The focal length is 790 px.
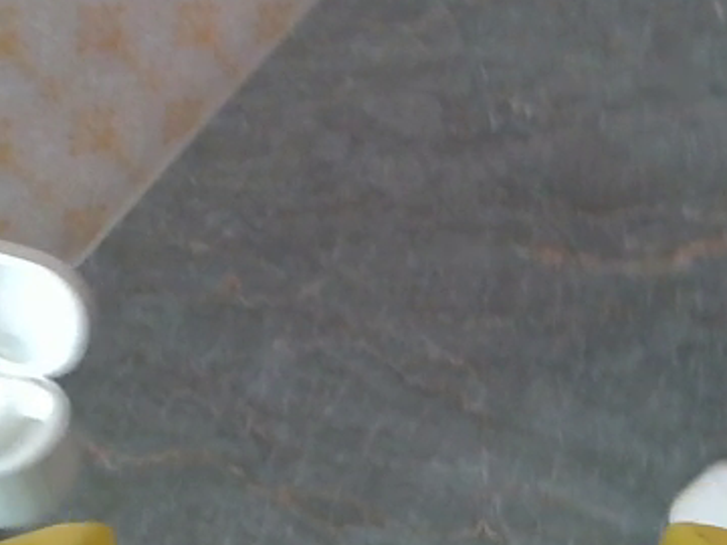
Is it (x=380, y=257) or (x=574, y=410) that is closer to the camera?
(x=574, y=410)

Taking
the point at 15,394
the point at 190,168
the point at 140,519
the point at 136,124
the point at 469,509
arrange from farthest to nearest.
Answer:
the point at 136,124 → the point at 190,168 → the point at 140,519 → the point at 469,509 → the point at 15,394

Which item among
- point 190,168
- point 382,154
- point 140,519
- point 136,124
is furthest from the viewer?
point 136,124

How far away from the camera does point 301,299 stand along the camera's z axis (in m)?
0.540

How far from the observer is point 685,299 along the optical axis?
1.341 ft

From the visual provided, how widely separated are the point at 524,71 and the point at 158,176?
33.8 centimetres

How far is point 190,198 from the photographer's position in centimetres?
66.6

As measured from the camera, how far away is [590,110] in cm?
51.2

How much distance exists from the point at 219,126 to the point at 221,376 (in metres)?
0.265

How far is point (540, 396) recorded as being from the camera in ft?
1.372

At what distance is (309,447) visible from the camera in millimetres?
471

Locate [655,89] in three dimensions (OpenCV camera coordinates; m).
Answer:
(0.186, -0.117, 0.496)

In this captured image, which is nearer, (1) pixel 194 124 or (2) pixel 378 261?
(2) pixel 378 261

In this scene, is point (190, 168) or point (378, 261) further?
point (190, 168)

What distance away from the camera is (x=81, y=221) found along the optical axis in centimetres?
76.9

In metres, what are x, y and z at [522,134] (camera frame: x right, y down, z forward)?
(0.107, -0.093, 0.529)

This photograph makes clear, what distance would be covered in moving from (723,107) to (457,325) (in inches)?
8.12

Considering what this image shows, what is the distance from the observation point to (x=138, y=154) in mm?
782

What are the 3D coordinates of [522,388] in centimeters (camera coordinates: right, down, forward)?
(8.6, 6.3, 42.6)

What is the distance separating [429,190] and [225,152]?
0.221m

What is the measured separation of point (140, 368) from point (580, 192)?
1.095 ft

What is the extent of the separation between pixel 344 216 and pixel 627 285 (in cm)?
21.4

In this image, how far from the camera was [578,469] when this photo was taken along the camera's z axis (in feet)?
1.272
